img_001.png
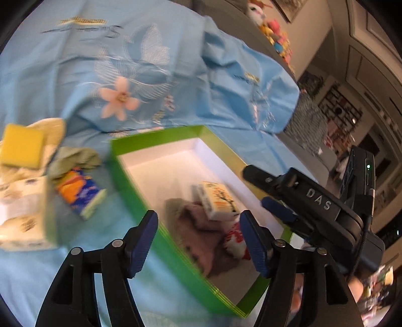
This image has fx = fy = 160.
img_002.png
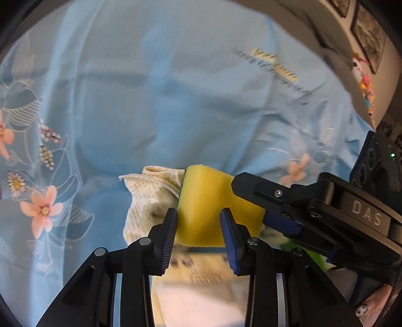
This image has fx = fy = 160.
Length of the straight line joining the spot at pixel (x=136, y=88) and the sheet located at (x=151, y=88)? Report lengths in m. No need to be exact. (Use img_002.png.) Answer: 0.02
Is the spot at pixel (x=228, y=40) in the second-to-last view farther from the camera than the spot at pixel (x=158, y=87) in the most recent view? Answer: Yes.
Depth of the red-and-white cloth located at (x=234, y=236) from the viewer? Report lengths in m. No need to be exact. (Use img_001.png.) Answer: 0.20
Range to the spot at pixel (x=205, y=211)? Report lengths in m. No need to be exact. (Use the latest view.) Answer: 0.11
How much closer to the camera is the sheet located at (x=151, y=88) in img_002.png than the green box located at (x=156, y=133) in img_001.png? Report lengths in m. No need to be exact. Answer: 0.08
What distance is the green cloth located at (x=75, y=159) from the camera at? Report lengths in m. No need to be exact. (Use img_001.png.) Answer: 0.17
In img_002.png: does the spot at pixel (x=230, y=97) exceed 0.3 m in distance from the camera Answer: No.
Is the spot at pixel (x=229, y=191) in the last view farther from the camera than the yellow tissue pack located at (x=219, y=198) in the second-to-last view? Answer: No.
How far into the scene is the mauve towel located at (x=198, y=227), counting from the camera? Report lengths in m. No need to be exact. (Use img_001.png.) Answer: 0.20
